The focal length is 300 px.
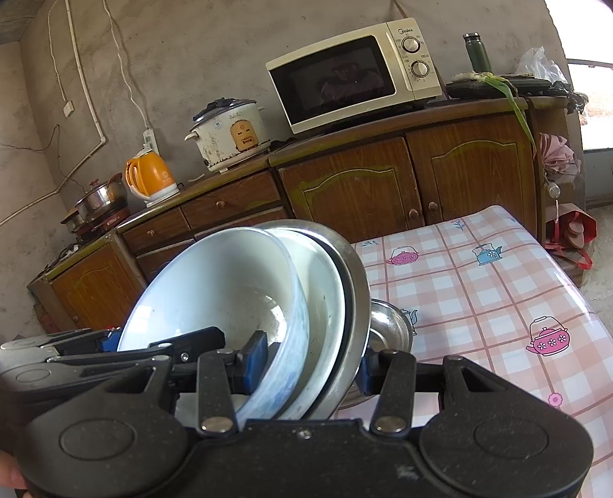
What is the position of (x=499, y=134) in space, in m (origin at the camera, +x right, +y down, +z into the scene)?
(0.497, -0.304, 0.605)

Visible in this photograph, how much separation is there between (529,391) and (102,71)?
2.09 metres

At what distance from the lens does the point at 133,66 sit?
3.790 feet

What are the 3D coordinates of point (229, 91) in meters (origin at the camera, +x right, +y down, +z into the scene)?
(-0.340, -0.713, 1.162)

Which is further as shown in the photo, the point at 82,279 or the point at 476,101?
the point at 82,279

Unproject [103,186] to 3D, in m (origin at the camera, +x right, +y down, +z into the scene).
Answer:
(-0.936, -0.307, 1.115)

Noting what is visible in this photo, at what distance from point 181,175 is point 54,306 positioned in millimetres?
942

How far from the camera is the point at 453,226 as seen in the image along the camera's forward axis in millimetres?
592

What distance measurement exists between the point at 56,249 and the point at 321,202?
2.06 m

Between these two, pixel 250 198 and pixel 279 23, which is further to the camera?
pixel 279 23

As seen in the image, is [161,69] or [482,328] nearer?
[482,328]

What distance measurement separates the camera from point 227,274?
16.4 cm

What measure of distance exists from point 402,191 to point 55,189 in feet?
7.79

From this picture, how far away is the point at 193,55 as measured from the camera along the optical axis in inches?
43.32

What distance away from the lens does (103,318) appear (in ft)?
3.46

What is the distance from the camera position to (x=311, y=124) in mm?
796

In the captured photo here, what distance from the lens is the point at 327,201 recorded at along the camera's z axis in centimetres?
81.8

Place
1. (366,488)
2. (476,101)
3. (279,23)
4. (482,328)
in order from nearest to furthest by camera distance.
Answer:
1. (366,488)
2. (482,328)
3. (476,101)
4. (279,23)

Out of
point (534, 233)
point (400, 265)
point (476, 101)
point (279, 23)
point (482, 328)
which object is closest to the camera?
point (482, 328)

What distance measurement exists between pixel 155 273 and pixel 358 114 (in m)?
0.97

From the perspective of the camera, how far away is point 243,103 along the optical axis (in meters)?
0.94

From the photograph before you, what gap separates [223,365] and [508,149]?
32.50 inches

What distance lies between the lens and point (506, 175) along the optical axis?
648 millimetres
